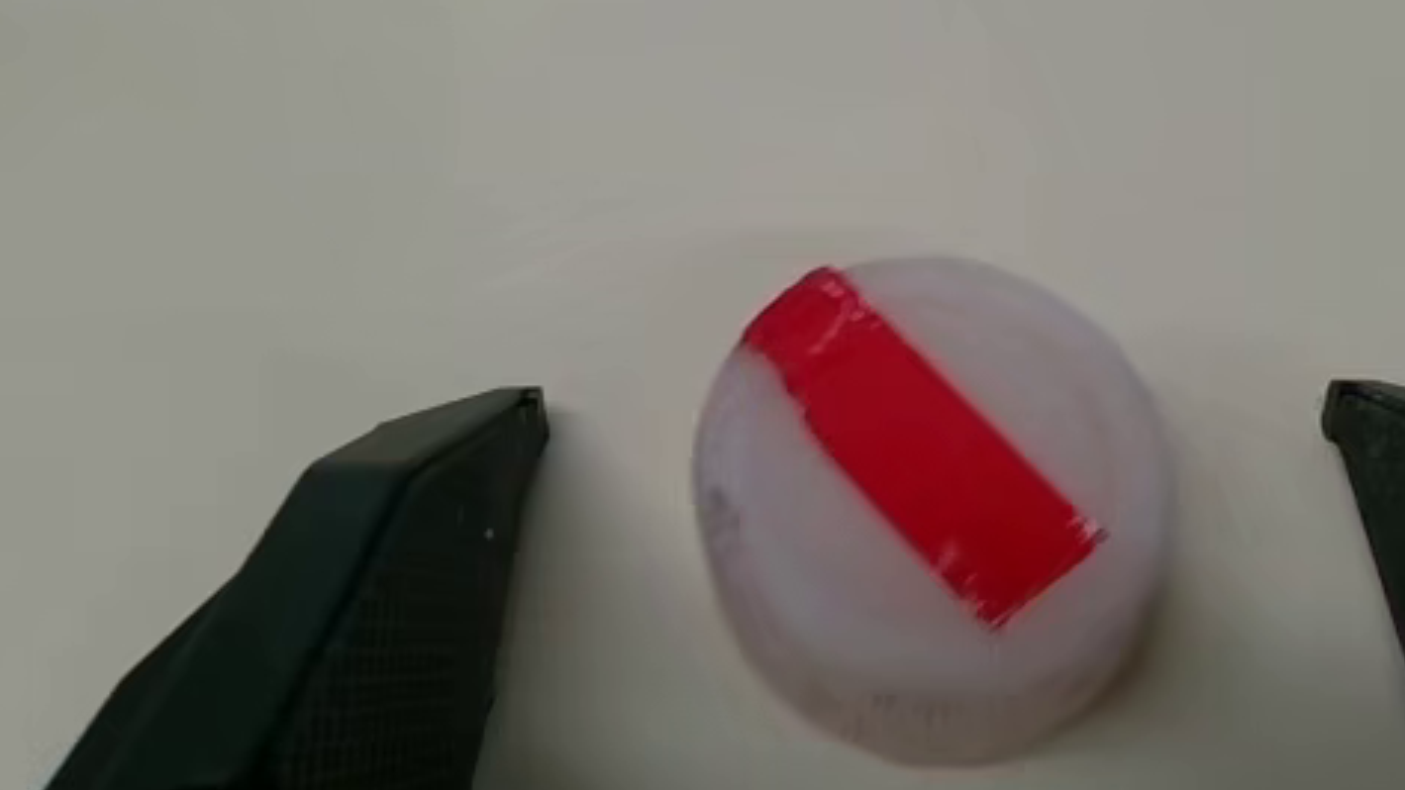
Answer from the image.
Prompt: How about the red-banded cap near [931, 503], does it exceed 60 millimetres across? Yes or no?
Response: No.

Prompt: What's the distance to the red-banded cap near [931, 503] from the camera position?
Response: 8.4 centimetres.

